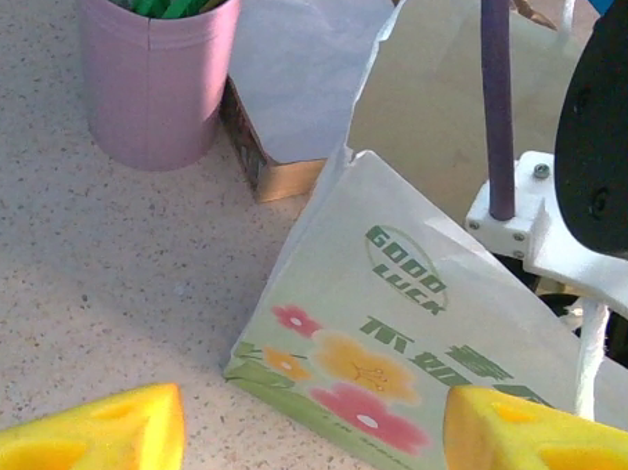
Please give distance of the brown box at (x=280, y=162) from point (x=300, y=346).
19.9 centimetres
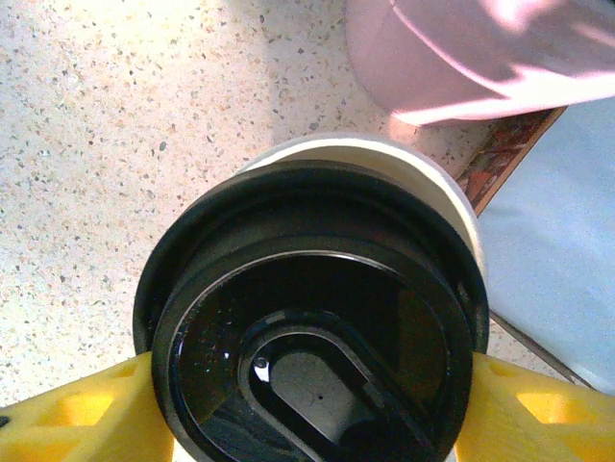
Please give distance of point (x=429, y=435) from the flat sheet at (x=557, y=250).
14.9 centimetres
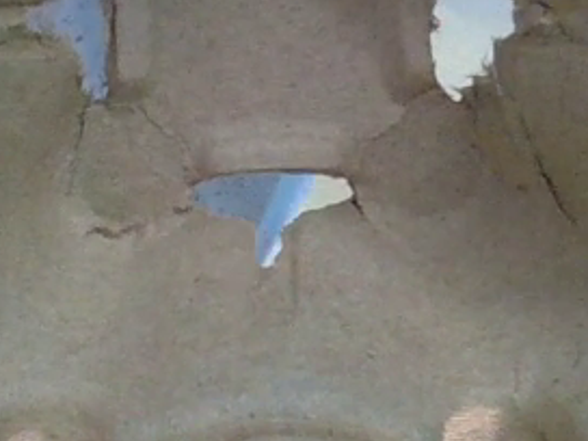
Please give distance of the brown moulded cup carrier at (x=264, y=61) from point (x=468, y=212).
3.2 centimetres
